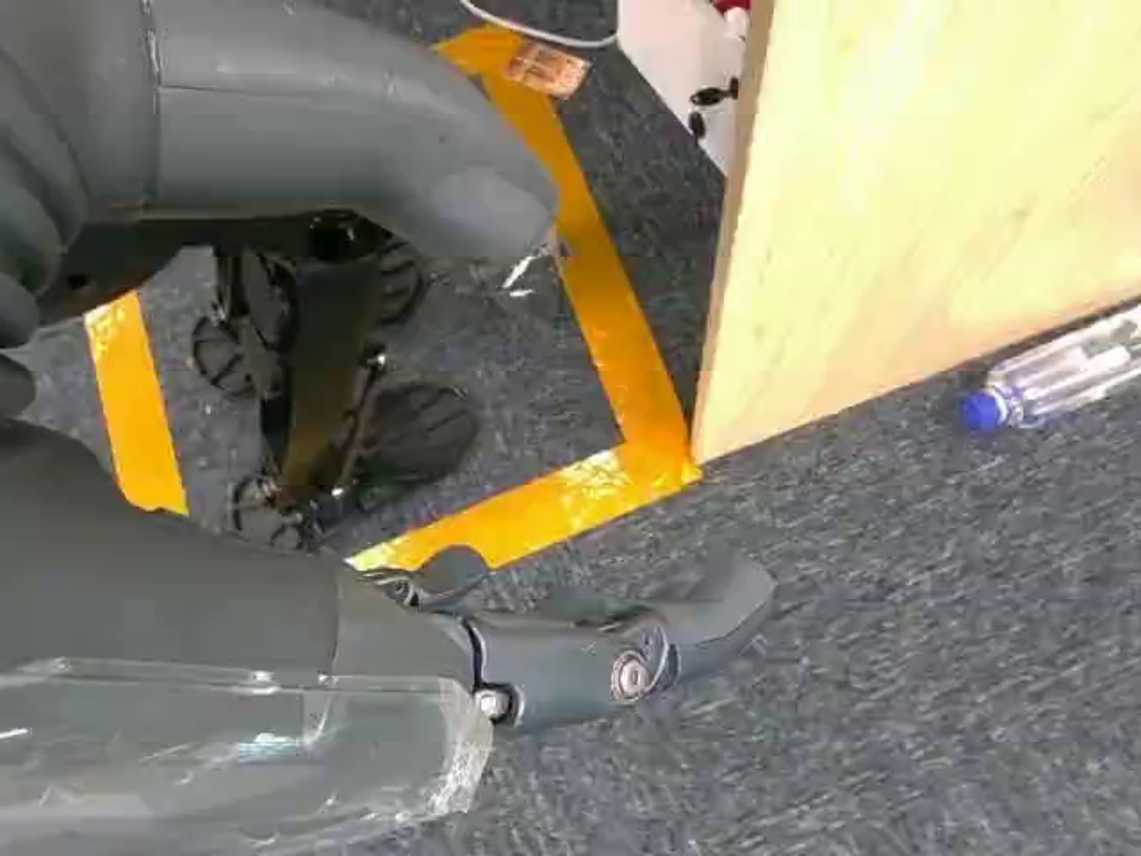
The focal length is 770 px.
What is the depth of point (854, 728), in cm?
64.2
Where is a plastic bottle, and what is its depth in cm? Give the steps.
Position in the image: (1106, 357)
Opposite edges: (1084, 328), (1110, 392)
Apparent span = √((1110 − 1084)² + (392 − 328)²) = 69 px
True span ≈ 6.2 cm
Depth = focal length × true span / apparent span = 770 × 6.2 / 69 = 69.2 cm
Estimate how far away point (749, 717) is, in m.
0.654
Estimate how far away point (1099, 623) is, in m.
0.650
